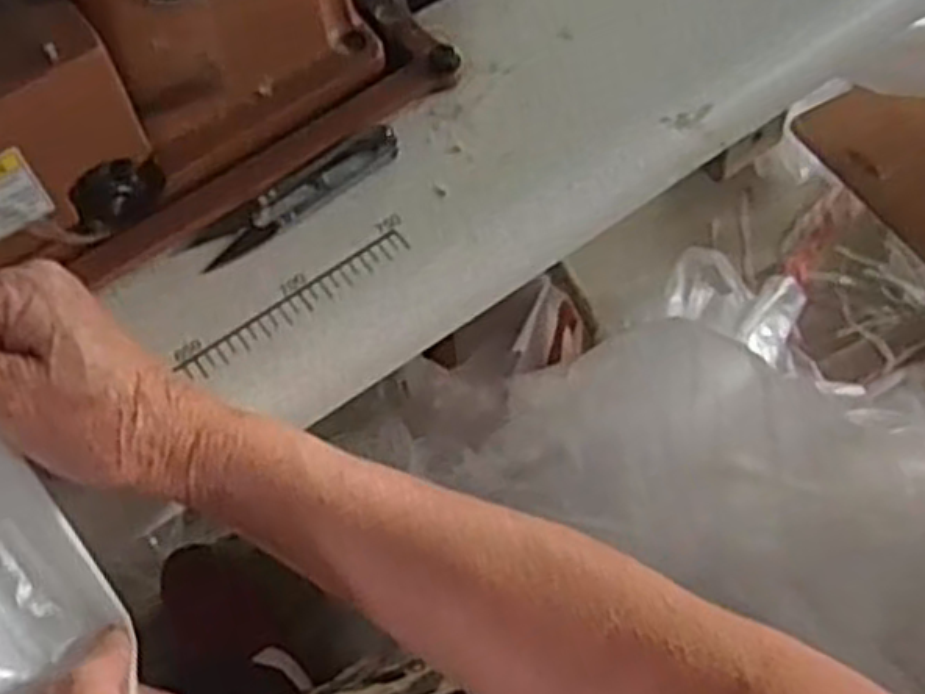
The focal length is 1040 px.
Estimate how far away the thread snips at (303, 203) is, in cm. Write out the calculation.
Opposite edges: (205, 267), (398, 143)
Physical size ≈ 10.2 cm
Size in pixels = √((398 - 205)² + (267 - 143)²) = 229 px
Distance from the camera = focal length · physical size / size in pixels = 1040 · 10.2 / 229 = 46.3 cm
